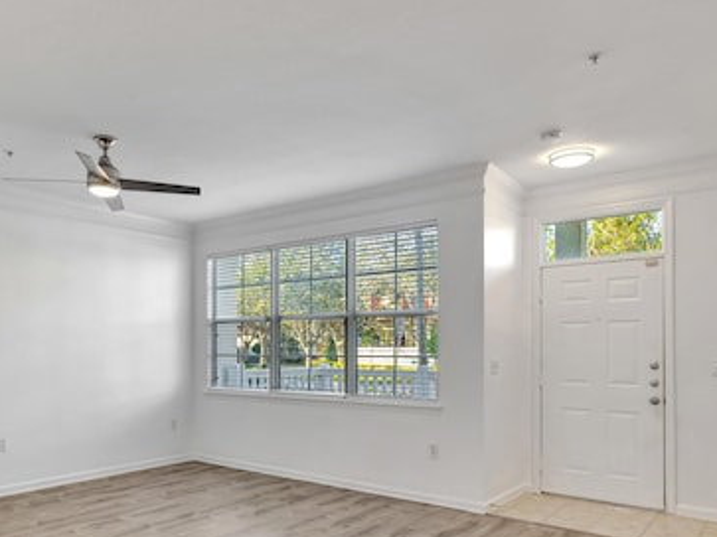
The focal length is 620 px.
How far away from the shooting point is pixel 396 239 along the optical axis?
5.78 m

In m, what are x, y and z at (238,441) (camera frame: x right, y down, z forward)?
(-1.32, 1.89, 6.47)

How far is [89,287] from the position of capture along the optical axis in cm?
585

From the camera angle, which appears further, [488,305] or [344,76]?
[488,305]

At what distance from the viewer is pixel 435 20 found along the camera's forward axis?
2.88m

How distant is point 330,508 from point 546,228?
3134 mm

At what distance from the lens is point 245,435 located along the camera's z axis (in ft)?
21.1

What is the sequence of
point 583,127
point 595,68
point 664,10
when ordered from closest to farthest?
point 664,10
point 595,68
point 583,127

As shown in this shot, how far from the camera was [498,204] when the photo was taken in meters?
5.51

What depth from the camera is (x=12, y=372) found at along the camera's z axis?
5.08m

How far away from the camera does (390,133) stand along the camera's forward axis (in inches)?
170

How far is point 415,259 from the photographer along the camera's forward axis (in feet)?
18.5

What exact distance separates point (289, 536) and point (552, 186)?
3.74 metres

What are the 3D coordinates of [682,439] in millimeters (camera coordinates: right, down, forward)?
(2457, 1338, 5083)

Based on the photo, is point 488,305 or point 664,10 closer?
point 664,10

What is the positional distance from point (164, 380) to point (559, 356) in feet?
13.2

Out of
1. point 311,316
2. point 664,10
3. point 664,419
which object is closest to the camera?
point 664,10

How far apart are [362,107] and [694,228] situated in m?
2.97

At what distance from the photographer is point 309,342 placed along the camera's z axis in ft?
20.4

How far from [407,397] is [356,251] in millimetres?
1475

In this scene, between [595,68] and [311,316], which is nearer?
[595,68]

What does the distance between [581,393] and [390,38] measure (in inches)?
147

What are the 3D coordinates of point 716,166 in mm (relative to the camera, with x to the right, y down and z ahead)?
(2628, -734, 5165)
